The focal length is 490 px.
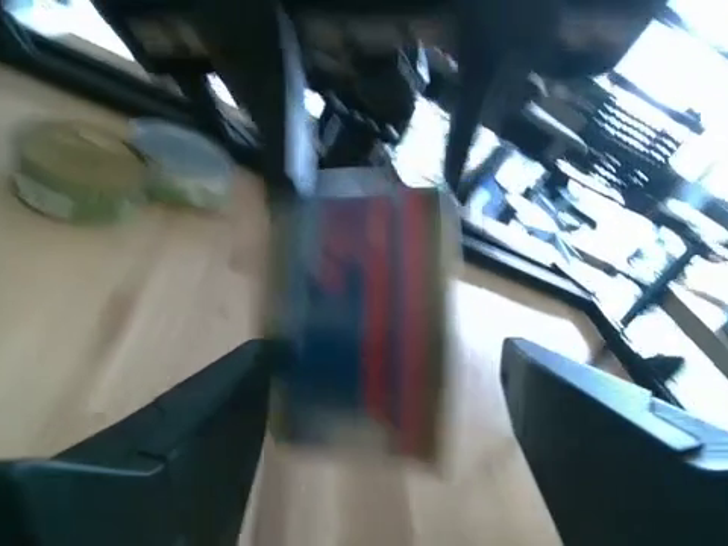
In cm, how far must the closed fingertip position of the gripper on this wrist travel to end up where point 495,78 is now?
9.0

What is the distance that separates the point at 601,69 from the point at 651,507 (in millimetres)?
161

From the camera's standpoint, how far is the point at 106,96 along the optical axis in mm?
475

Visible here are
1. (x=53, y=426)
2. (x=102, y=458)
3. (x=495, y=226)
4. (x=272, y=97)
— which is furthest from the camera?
(x=495, y=226)

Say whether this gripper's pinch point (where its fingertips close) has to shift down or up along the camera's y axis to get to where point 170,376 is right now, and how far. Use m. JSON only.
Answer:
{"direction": "down", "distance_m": 0.038}

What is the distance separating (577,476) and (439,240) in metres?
0.053

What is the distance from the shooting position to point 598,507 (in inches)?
2.90

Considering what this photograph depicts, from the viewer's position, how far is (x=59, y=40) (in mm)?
497

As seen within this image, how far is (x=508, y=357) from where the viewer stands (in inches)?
4.06

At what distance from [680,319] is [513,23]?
238 millimetres

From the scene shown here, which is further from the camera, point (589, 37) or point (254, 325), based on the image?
point (254, 325)

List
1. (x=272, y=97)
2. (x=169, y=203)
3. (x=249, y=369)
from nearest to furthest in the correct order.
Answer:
1. (x=249, y=369)
2. (x=272, y=97)
3. (x=169, y=203)

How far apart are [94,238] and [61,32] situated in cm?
33.1

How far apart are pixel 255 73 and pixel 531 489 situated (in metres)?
0.311

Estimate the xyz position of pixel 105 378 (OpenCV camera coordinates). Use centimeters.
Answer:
(-13.0, 5.3, 24.3)

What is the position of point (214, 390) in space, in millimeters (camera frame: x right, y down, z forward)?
(-24, 19, 77)

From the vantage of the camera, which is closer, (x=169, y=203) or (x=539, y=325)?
(x=169, y=203)

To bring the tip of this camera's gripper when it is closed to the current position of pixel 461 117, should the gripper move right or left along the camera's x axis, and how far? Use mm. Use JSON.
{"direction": "right", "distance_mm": 22}

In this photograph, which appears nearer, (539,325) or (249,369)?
(249,369)

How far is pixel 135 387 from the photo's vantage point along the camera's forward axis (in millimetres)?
247

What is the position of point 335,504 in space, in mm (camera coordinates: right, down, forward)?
(-14, 118, 251)

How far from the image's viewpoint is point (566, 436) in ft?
0.267

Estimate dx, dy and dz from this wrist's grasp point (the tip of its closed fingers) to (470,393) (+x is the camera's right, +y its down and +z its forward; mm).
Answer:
(76, 75, 277)

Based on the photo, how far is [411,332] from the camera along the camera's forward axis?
0.346 ft

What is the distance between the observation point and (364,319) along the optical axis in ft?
0.351

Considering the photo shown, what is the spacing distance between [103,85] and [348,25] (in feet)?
1.355

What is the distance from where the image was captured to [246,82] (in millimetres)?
147
